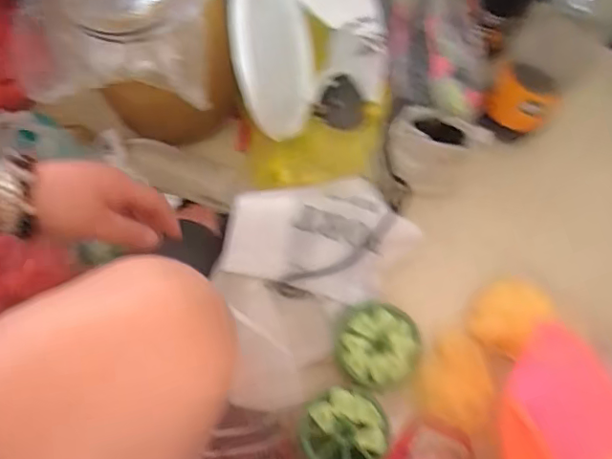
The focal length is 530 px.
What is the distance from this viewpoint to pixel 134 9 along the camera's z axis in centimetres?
55.3

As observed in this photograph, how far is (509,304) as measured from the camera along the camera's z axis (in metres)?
0.671

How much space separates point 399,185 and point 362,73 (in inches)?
6.59

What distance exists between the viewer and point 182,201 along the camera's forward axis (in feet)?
2.369

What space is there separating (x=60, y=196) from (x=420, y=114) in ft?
1.441

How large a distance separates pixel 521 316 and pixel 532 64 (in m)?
0.332

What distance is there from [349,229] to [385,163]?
0.111 m

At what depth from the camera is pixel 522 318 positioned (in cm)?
66.2

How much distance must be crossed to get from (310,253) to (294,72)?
0.824ft

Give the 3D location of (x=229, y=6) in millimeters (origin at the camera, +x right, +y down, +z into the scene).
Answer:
(-86, -251, 603)

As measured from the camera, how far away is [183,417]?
0.298m

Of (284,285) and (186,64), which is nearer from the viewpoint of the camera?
(186,64)

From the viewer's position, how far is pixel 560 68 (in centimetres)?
68.5

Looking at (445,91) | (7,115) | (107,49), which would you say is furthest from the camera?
(445,91)

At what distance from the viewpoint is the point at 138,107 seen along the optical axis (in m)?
0.673

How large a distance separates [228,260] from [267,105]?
210 mm

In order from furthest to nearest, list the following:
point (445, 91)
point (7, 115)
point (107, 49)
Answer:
point (445, 91) → point (7, 115) → point (107, 49)

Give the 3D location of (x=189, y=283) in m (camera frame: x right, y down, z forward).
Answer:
(-0.071, 0.033, 0.329)

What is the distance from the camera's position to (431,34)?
2.422 ft

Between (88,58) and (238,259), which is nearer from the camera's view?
(88,58)

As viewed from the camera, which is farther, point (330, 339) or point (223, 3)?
point (330, 339)

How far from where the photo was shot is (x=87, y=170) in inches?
16.27

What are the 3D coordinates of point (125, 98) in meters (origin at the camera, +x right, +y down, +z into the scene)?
(-0.218, -0.158, 0.649)
